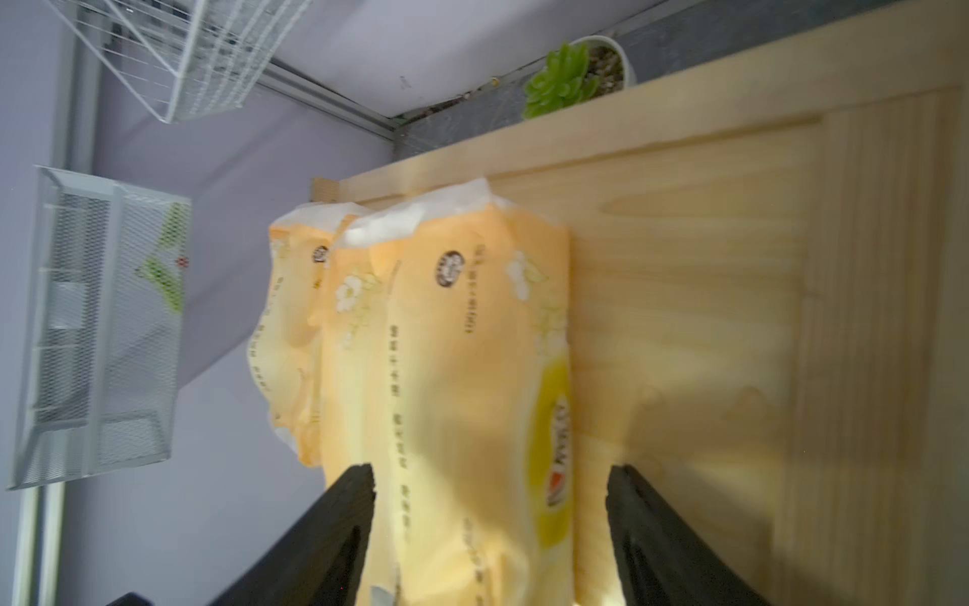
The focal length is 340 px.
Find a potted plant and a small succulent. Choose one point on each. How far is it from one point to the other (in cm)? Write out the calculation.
Potted plant: pixel (587, 70), depth ≈ 24.7 cm
Small succulent: pixel (560, 87), depth ≈ 24.8 cm
Offset across the image ≈ 2.2 cm
Depth offset = 24.8 − 24.7 = 0.1 cm
Total distance = √(offset across the image² + depth offset²) = √(2.2² + 0.1²) = 2.2 cm
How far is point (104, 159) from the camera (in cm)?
40.8
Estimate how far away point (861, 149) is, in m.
0.07
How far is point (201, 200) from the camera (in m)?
0.48
